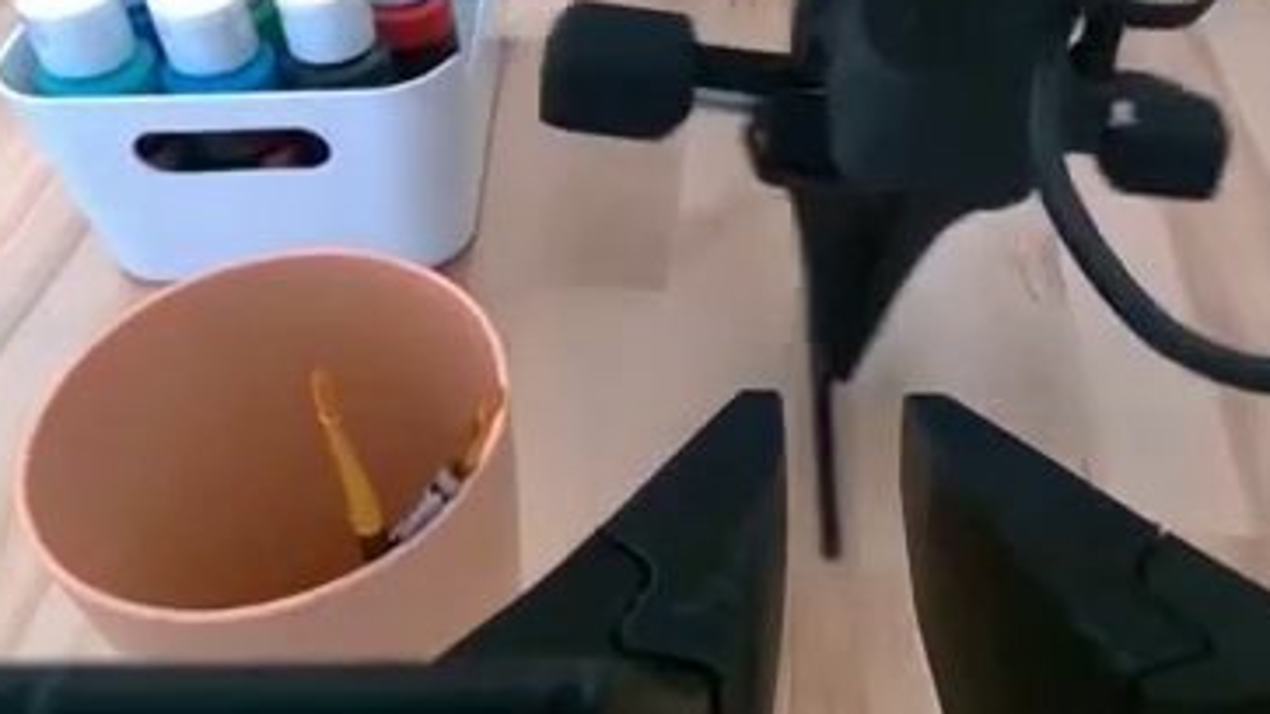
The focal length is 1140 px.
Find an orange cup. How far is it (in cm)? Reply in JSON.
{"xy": [180, 477], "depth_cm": 20.4}
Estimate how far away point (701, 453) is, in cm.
9.1
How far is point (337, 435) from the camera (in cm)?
21.5
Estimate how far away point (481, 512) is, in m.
0.179
